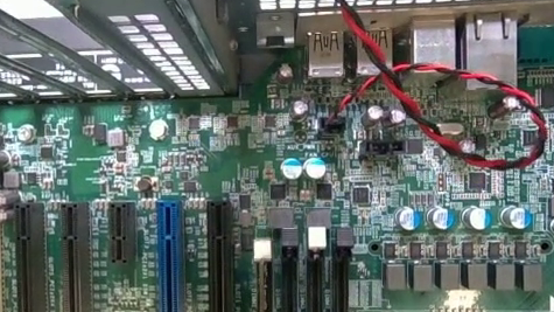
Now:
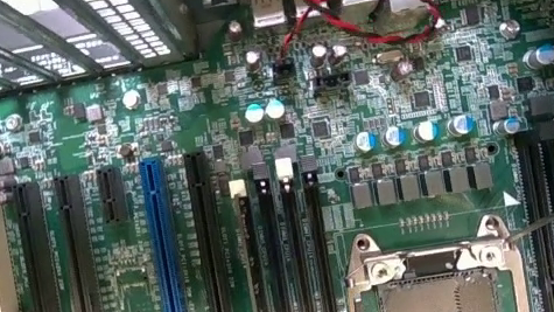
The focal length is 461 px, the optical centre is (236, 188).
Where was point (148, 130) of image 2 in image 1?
[172, 165]
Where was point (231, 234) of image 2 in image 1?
[245, 292]
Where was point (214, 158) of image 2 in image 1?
[239, 208]
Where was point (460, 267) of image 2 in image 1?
out of view
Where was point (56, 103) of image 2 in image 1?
[76, 119]
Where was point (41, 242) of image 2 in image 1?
[37, 268]
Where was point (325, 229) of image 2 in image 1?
[349, 305]
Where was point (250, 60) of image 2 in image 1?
[297, 110]
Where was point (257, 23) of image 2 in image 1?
[311, 72]
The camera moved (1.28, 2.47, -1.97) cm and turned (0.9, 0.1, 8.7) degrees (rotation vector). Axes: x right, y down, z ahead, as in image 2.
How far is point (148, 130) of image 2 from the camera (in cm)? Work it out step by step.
In image 1: (172, 165)
Lens distortion: small
Without the rotation = (172, 165) rotated by (-0.9, -0.1, -8.7) degrees = (169, 182)
Disparity in y = 182 - 130 = 52 px
Pixels from centre = 182 - 188 = -6 px
Depth = (focal length * move down - pixels from centre * move ahead) / disparity = (461 * 2.47 - (-6) * (-1.97)) / 52 = (1138.67 - 11.82) / 52 = 1126.85 / 52 = 21.7 cm
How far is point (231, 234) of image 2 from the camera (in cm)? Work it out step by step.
In image 1: (245, 292)
Lens distortion: small
Without the rotation = (245, 292) rotated by (-0.9, -0.1, -8.7) degrees = (260, 297)
Disparity in y = 297 - 234 = 63 px
Pixels from centre = 297 - 188 = 109 px
Depth = (focal length * move down - pixels from centre * move ahead) / disparity = (461 * 2.47 - 109 * (-1.97)) / 63 = (1138.67 - (-214.73)) / 63 = 1353.4 / 63 = 21.5 cm
